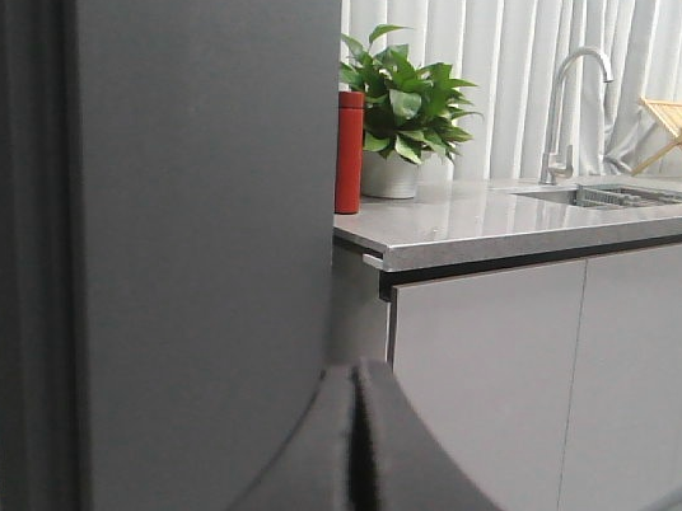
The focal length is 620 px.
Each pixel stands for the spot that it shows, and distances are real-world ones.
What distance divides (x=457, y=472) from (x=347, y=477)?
0.045ft

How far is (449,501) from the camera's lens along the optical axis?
72 millimetres

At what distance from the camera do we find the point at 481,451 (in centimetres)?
115.6

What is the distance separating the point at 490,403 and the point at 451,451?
11.6 centimetres

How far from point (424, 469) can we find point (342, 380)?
28 mm

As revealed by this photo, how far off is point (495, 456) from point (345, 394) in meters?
1.176

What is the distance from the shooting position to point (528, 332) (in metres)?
1.181

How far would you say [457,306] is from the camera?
3.490 ft

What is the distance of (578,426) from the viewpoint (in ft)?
4.312

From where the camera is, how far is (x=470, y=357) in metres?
1.101

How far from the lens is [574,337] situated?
126.5cm

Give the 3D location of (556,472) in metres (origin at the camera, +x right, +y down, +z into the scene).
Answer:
(0.446, 0.447, 1.301)

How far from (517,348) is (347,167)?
0.478 meters

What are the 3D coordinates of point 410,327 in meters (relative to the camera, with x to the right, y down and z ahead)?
(0.113, 0.117, 1.013)

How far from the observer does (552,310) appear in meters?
1.211

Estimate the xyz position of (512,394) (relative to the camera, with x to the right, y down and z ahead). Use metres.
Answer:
(0.323, 0.262, 1.181)

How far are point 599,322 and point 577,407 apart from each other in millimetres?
184

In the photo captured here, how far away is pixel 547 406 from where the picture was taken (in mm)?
1248
